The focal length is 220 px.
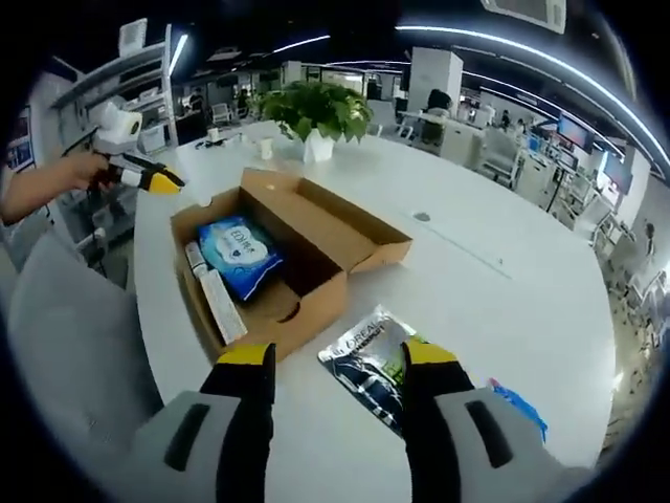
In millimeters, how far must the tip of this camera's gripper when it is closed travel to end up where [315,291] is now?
89

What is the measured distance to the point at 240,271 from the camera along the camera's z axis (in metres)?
0.307

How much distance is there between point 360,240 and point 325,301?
17.3 centimetres

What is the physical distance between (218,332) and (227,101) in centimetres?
678.8

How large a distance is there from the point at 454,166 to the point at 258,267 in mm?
924

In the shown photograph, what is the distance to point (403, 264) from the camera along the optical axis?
36.8 cm

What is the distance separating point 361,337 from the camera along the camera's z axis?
0.872 feet

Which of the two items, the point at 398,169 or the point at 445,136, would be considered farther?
the point at 445,136

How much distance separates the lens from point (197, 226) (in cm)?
35.7

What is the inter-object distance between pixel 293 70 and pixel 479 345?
7100mm

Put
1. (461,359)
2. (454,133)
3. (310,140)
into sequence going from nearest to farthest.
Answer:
(461,359), (310,140), (454,133)

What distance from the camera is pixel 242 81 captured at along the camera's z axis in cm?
457.7

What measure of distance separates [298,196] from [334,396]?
40.4 cm

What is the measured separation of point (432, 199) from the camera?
56.0cm

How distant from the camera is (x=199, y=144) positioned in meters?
1.124

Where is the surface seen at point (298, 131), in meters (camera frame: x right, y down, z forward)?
(-0.106, -0.336, 0.568)

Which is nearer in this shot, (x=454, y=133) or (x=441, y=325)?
(x=441, y=325)

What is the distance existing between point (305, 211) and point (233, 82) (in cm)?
680.1

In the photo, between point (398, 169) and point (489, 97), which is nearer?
point (398, 169)

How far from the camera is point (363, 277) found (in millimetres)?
345

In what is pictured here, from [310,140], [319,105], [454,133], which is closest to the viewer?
[319,105]

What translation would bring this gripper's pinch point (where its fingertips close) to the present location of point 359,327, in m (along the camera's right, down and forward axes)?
(0.020, 0.049, 0.149)

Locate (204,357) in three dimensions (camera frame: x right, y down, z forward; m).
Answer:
(-0.171, 0.144, 0.226)

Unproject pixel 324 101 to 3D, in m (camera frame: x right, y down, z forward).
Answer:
(-0.035, -0.445, 0.562)

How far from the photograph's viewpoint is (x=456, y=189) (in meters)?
0.635

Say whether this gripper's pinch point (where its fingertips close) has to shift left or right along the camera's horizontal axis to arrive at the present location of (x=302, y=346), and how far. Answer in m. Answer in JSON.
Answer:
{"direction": "left", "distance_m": 0.053}

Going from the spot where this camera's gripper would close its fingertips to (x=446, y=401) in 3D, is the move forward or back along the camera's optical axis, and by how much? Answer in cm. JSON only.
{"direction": "back", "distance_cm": 7.5}
